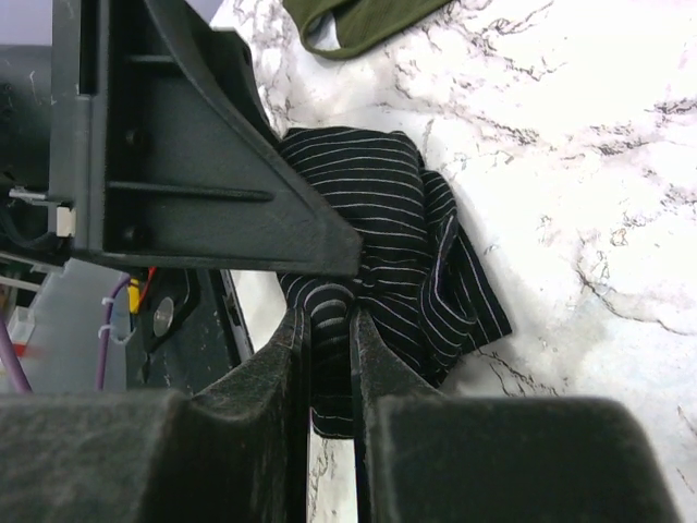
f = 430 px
Measured only along the gripper's pointing direction, how far away from the fingertips is the striped cloth seen at (425, 291)?
6 millimetres
How far in front of the end effector tip, along its axis, is the ribbed green cloth seen at (366, 22)?
190 millimetres
Would you say the ribbed green cloth seen at (366, 22) is left or right of the gripper?
Right
